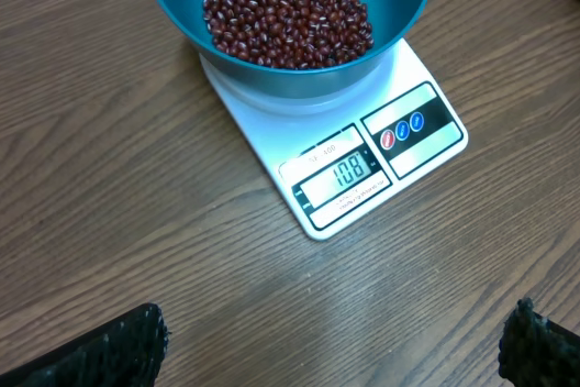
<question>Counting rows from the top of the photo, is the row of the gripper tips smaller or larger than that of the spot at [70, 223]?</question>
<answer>larger</answer>
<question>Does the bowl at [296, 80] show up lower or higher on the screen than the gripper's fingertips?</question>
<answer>higher</answer>
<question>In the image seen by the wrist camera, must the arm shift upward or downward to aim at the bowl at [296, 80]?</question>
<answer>up</answer>
